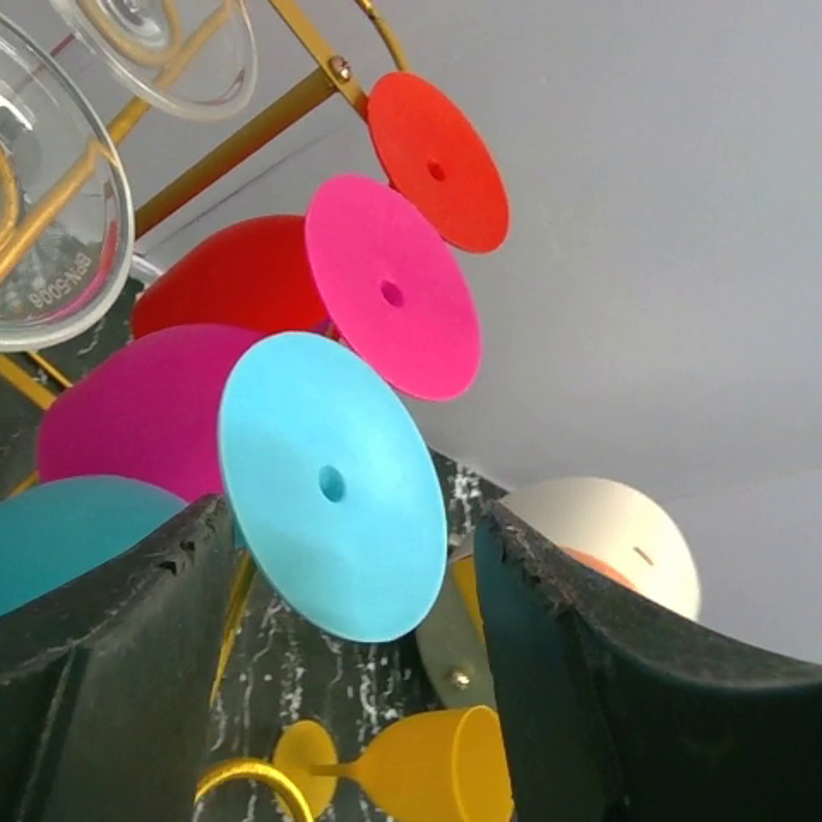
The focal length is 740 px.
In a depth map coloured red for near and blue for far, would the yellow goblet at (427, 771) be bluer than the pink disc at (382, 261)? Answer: yes
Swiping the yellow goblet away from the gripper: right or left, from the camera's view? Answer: right
